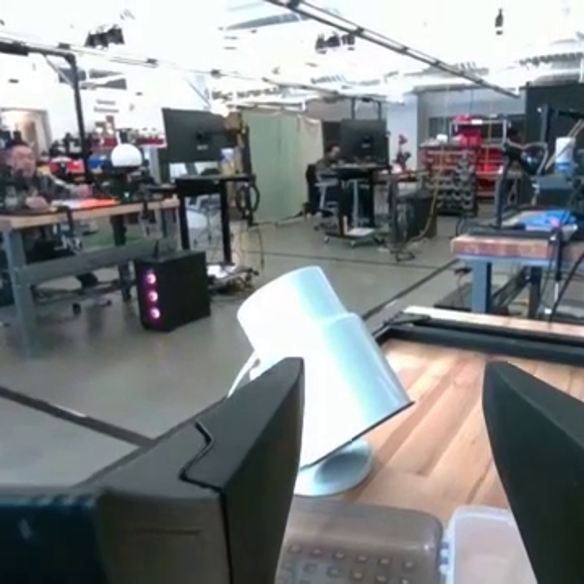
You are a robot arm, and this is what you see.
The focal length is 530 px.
Operator: How far would my fingertips travel in a straight line to get to the white cylinder at (318, 373)? Measure in millimeters. Tell me briefly.
Robot: Approximately 325 millimeters.
